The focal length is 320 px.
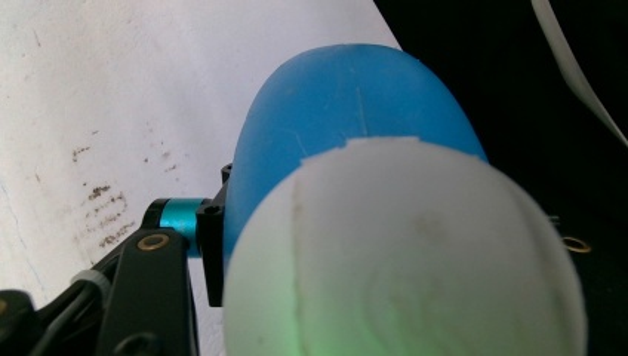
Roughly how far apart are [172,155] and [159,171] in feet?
0.048

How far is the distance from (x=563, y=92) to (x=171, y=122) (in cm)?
30.8

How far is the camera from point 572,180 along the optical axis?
0.265m

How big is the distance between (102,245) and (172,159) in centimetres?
7.6

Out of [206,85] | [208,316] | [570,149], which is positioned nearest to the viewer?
[208,316]

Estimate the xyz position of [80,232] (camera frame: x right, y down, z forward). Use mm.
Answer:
(-163, 38, 223)

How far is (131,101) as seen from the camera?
0.234m

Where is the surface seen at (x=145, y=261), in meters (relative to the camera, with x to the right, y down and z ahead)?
(-0.041, 0.021, 0.079)

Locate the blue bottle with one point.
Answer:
[348,111]

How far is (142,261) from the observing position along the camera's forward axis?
3.10 inches

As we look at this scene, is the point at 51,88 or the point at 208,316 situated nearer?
the point at 208,316

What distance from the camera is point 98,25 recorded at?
0.243 meters

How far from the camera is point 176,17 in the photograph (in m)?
0.241

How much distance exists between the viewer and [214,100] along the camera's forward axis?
0.759ft

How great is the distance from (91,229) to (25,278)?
0.179 ft

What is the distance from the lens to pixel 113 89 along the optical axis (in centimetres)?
23.5

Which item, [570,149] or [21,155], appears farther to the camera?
[570,149]

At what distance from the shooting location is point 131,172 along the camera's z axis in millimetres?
227
